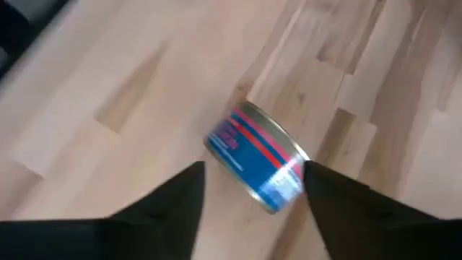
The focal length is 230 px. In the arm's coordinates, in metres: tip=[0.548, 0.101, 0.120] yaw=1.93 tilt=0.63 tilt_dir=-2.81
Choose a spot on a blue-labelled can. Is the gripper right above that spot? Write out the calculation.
Blue-labelled can: pixel (249, 143)
Spot straight below the gripper: (250, 176)
Offset right in the image ≈ -0.001 m
Offset up in the image ≈ 0.021 m
Image right, in the arm's axes = (cos(yaw), sin(yaw)) = (cos(1.93), sin(1.93)) = (-0.352, 0.936)
Image up, in the arm's axes = (-sin(yaw), cos(yaw)) = (-0.936, -0.352)
Move = offset right × image right + offset up × image up = -0.001 × (-0.352, 0.936) + 0.021 × (-0.936, -0.352) = (-0.019, -0.008) m
Goal = tip + move = (0.548, 0.101) + (-0.019, -0.008) = (0.529, 0.093) m
Length of the move = √((-0.019)² + (-0.008)²) = 0.021 m
Lined up (within 0.02 m)? 0.021 ≥ 0.02, so no
